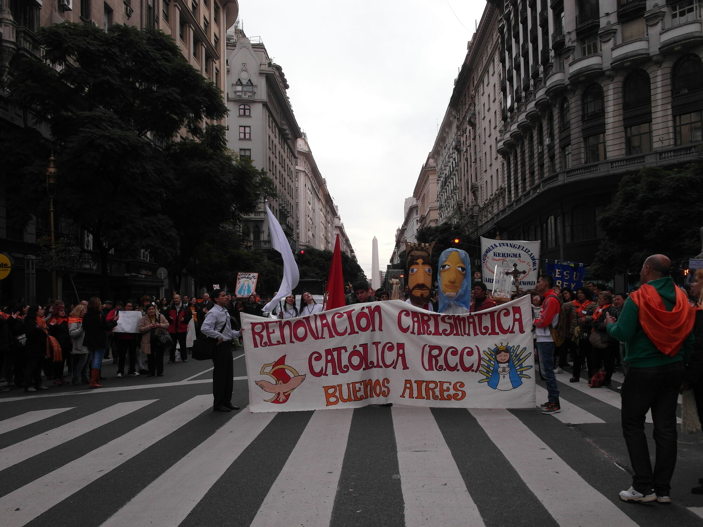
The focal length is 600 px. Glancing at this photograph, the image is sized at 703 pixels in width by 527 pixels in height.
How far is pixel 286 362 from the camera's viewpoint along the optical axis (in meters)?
8.31

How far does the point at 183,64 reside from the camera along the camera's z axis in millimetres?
24047

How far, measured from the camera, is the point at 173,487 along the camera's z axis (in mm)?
5125

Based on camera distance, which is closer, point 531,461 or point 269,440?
point 531,461

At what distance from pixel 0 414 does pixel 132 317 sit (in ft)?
14.9

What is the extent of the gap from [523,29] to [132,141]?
33.0m

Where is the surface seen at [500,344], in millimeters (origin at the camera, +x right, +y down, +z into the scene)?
(2010, 1101, 8148)

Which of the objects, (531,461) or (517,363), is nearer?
(531,461)

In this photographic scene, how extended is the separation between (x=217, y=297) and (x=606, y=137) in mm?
30456

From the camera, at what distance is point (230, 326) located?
888cm

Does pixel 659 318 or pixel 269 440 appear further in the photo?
pixel 269 440

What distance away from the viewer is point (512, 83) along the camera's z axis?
46781 millimetres

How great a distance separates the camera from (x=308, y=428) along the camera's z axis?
23.6 feet

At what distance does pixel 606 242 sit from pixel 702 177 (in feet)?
15.4

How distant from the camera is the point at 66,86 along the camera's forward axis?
21.5m

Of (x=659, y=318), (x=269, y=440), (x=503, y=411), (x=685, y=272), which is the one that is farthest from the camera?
(x=685, y=272)

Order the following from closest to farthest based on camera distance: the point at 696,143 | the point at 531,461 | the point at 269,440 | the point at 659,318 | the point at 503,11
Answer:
the point at 659,318
the point at 531,461
the point at 269,440
the point at 696,143
the point at 503,11

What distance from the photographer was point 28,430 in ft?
26.2

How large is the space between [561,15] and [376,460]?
37292mm

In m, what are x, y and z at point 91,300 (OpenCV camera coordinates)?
(-5.25, 0.75, 12.17)

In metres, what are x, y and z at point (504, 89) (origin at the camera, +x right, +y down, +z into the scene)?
(12.43, -14.12, 48.91)

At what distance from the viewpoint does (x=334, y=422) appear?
7.49 metres

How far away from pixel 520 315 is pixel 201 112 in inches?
802
